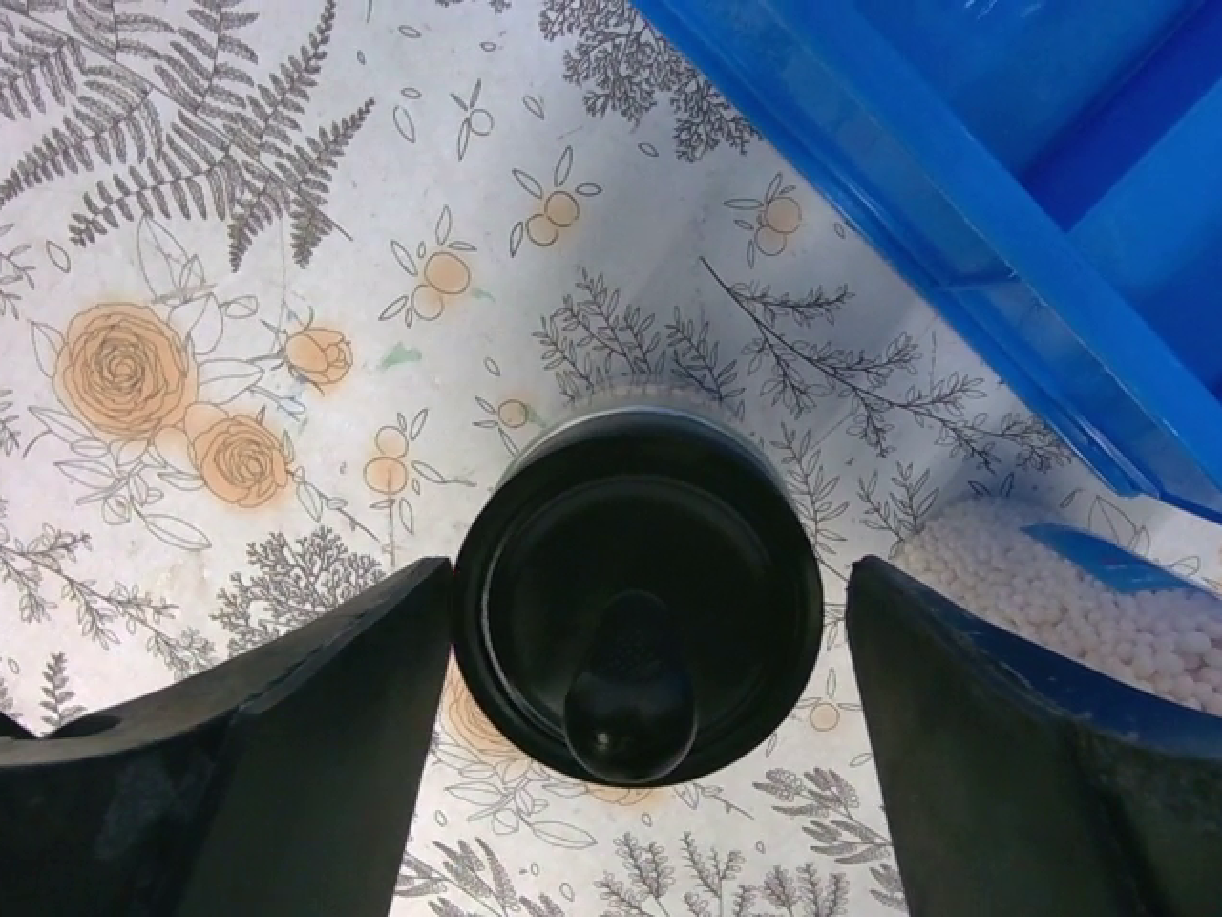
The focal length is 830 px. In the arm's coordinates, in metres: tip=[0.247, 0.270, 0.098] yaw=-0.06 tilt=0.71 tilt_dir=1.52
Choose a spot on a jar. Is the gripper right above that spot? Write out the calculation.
Jar: at (1068, 591)
Going straight down, the gripper lands at: (647, 569)
Error right in the picture: about 0.086 m
Error up in the picture: about -0.011 m
Picture right, in the arm's axes = (cos(yaw), sin(yaw)) = (cos(-0.06), sin(-0.06)) = (0.998, -0.060)
Picture up, in the arm's axes = (-sin(yaw), cos(yaw)) = (0.060, 0.998)
Move = error right * picture right + error up * picture up = 0.086 * (0.998, -0.060) + (-0.011) * (0.060, 0.998) = (0.085, -0.016) m
New position = tip + move = (0.247, 0.270) + (0.085, -0.016) = (0.332, 0.254) m
Distance to move = sqrt(0.085^2 + (-0.016)^2) = 0.086 m
Lined up (within 0.02 m)? 0.086 >= 0.02, so no
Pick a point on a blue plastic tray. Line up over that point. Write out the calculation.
Blue plastic tray: at (1213, 153)
Going straight down, the gripper lands at: (647, 569)
Error right in the picture: about 0.151 m
Error up in the picture: about 0.088 m
Picture right, in the arm's axes = (cos(yaw), sin(yaw)) = (cos(-0.06), sin(-0.06)) = (0.998, -0.060)
Picture up, in the arm's axes = (-sin(yaw), cos(yaw)) = (0.060, 0.998)
Move = error right * picture right + error up * picture up = 0.151 * (0.998, -0.060) + 0.088 * (0.060, 0.998) = (0.156, 0.079) m
New position = tip + move = (0.247, 0.270) + (0.156, 0.079) = (0.403, 0.349) m
Distance to move = sqrt(0.156^2 + 0.079^2) = 0.175 m
Lined up before moving (within 0.02 m)? 0.175 >= 0.02, so no
